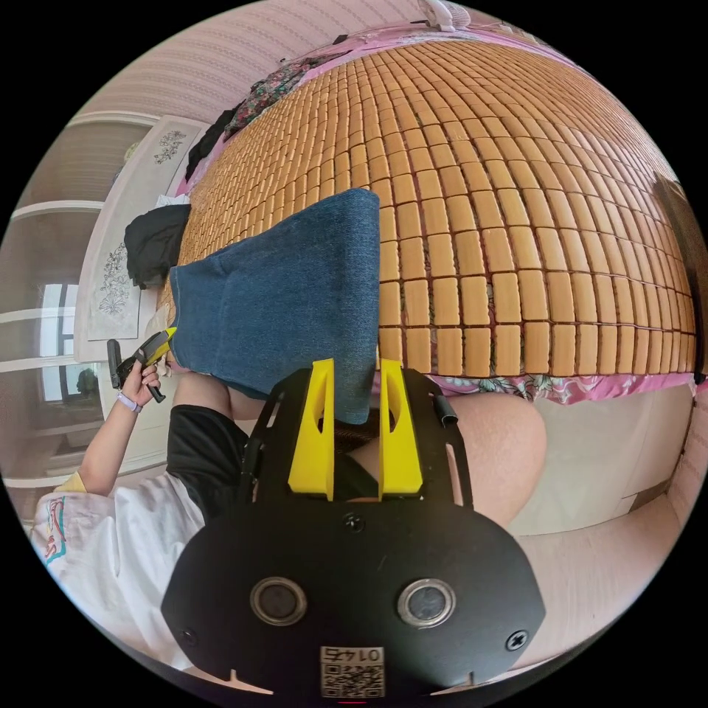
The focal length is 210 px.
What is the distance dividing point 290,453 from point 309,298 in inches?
5.97

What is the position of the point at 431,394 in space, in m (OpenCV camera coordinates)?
(0.035, 0.015, 0.092)

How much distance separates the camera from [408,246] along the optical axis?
0.517 feet

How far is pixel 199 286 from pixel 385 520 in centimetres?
47.2

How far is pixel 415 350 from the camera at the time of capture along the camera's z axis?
0.537ft

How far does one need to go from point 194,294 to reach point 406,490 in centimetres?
49.2

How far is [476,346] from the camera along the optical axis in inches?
5.51

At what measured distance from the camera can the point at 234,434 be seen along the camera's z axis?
0.400 metres

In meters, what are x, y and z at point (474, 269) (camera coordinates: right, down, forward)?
(0.091, -0.071, 0.134)

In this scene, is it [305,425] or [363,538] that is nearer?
[363,538]

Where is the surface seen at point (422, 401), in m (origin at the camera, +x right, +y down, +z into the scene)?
(0.029, 0.017, 0.087)

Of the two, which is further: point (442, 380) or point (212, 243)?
point (212, 243)

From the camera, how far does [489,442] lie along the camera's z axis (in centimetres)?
12.7

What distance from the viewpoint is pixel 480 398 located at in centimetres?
15.5

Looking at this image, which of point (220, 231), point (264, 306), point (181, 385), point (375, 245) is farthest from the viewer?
point (181, 385)

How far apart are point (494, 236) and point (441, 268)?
0.172ft

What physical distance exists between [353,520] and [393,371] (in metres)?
0.073

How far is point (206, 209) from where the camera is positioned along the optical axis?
0.421 meters

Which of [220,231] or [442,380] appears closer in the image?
[442,380]

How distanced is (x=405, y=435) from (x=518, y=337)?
4.75 inches

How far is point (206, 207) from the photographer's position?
1.379ft

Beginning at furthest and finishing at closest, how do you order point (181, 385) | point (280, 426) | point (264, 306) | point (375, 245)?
point (181, 385) > point (264, 306) > point (375, 245) > point (280, 426)

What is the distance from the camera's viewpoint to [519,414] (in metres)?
0.135
